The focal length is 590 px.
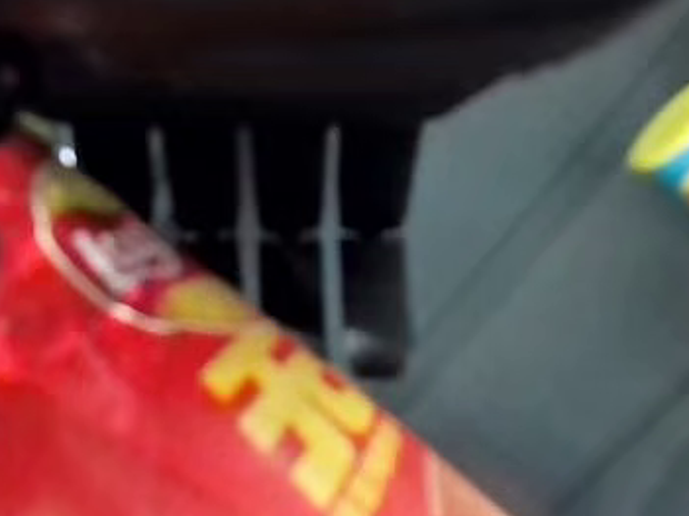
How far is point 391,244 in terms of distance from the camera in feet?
0.392

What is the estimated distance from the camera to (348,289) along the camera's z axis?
11.6 centimetres

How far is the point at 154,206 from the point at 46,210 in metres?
0.038

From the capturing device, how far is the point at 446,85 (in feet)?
0.237

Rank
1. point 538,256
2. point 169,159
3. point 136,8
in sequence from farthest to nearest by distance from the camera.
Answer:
point 538,256 → point 169,159 → point 136,8

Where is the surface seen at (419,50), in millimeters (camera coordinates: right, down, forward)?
(7, -22, 63)

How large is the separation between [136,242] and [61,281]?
0.013 meters

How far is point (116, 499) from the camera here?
75mm

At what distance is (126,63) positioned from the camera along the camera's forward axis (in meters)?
0.063

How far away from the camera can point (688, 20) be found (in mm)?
455

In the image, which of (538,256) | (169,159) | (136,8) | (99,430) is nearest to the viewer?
(136,8)

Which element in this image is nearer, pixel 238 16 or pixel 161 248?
pixel 238 16

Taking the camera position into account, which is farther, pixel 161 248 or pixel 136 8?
pixel 161 248

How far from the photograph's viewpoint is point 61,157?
9.7 cm

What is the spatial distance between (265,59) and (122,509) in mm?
59

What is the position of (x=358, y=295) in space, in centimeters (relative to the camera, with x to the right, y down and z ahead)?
(0.2, 0.7, 11.5)

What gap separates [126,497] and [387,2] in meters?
0.067

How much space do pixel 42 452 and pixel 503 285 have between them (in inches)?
18.07

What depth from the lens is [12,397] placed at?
7.5cm

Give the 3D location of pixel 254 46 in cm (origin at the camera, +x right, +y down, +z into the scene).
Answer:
(-0.9, -2.2, 5.9)

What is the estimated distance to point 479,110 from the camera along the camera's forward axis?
48.6cm

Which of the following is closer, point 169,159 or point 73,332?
point 73,332
